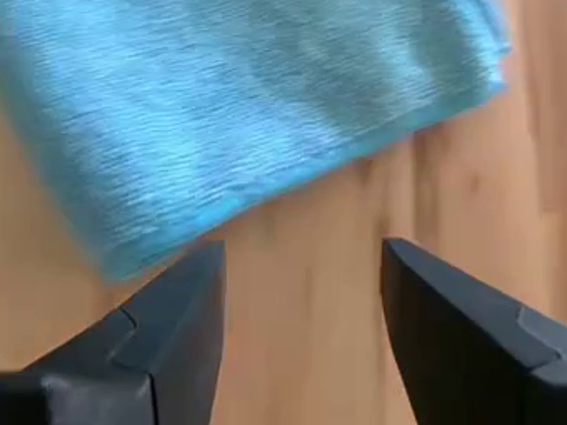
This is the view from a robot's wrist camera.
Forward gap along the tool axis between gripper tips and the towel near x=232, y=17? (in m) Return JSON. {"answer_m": 0.090}
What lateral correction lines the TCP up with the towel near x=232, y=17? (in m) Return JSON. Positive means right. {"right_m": -0.018}
